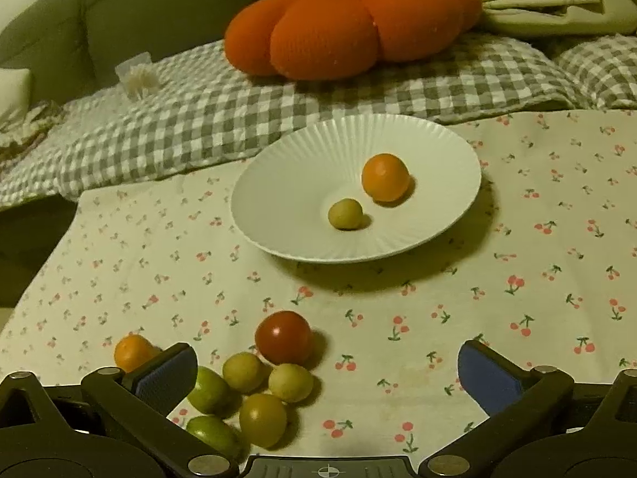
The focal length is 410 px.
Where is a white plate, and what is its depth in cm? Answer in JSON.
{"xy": [285, 175], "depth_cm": 39.1}
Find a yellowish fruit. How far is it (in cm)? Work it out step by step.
Pixel: (345, 214)
Edges: (328, 214), (362, 214)
Size in the image = 362 - 328 = 34 px
True size ≈ 2.9 cm
Distance from the camera = focal length × true size / size in the image = 410 × 2.9 / 34 = 35.0 cm
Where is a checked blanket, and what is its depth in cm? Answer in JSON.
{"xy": [219, 115], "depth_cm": 50.0}
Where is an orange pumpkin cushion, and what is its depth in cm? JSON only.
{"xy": [356, 22], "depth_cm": 40.8}
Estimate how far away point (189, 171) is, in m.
0.510
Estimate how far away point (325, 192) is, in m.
0.388
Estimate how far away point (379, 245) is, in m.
0.297
